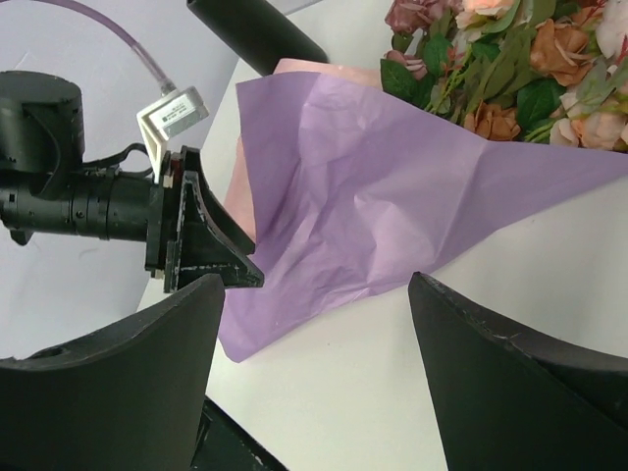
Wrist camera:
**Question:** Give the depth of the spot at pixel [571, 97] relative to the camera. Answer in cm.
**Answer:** It's roughly 30.4 cm from the lens.

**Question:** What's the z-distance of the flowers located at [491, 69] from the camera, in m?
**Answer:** Somewhere near 0.329 m.

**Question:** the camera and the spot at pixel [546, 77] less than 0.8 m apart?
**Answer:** Yes

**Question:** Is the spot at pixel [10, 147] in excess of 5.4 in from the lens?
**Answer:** Yes

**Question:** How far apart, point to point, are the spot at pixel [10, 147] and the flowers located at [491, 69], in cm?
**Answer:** Close to 37.9 cm.

